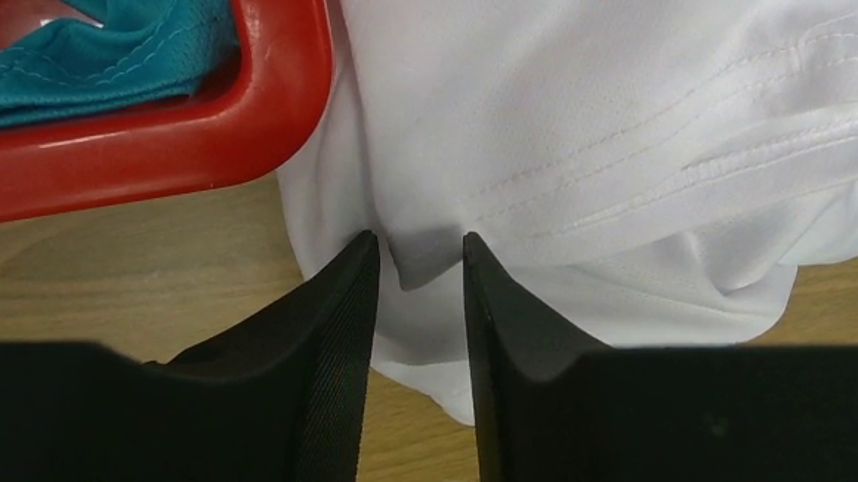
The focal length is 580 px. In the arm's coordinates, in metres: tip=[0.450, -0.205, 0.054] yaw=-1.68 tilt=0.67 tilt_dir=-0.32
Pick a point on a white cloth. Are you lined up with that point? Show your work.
White cloth: at (623, 28)
Going straight down, the gripper lands at: (413, 237)
Error right in the picture ≈ 0.053 m
Error up in the picture ≈ 0.055 m
Picture right, in the arm's axes = (cos(yaw), sin(yaw)) = (cos(-1.68), sin(-1.68)) = (-0.109, -0.994)
Picture up, in the arm's axes = (-sin(yaw), cos(yaw)) = (0.994, -0.109)
Move = error right * picture right + error up * picture up = 0.053 * (-0.109, -0.994) + 0.055 * (0.994, -0.109) = (0.049, -0.059) m
New position = tip + move = (0.450, -0.205) + (0.049, -0.059) = (0.499, -0.264) m
Length of the move = sqrt(0.049^2 + (-0.059)^2) = 0.077 m
Lined up (within 0.02 m)? 0.077 >= 0.02, so no
